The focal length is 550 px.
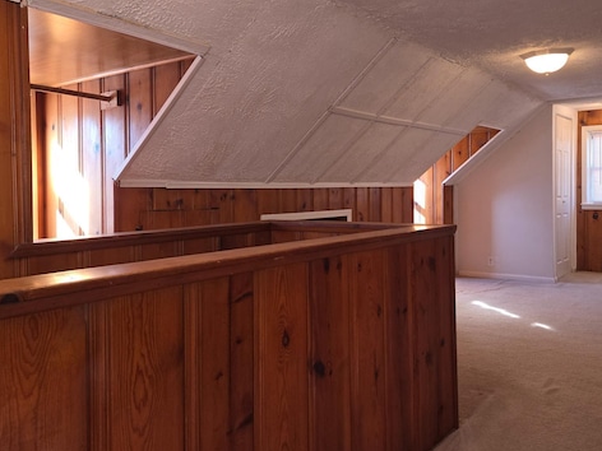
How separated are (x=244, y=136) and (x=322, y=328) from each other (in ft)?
6.10

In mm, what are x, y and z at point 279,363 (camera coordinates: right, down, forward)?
(-60, 409, 1675)

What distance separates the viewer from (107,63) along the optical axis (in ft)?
11.3

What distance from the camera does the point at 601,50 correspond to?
3.92m

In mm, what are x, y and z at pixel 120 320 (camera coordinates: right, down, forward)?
(-395, 208, 1260)

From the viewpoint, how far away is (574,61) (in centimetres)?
433

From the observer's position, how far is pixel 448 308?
2.59 meters

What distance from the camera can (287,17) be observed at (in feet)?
9.15

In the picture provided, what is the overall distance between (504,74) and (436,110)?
0.68 m

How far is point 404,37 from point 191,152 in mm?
1544

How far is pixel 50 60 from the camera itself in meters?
3.43

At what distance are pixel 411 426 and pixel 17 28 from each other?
2230mm

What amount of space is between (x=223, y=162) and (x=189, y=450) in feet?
7.65

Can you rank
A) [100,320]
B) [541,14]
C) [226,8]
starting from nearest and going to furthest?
[100,320] < [226,8] < [541,14]

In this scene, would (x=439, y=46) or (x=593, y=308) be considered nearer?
(x=439, y=46)

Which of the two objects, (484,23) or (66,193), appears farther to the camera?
(66,193)

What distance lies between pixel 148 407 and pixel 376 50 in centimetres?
278

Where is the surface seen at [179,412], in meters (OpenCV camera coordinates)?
(-0.29, 0.45, 1.38)

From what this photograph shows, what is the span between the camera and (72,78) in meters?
3.93

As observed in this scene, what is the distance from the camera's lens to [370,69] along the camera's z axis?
3.60 meters

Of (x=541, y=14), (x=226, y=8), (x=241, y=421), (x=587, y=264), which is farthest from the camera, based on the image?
(x=587, y=264)

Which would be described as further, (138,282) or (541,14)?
(541,14)

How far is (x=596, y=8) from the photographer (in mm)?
2987
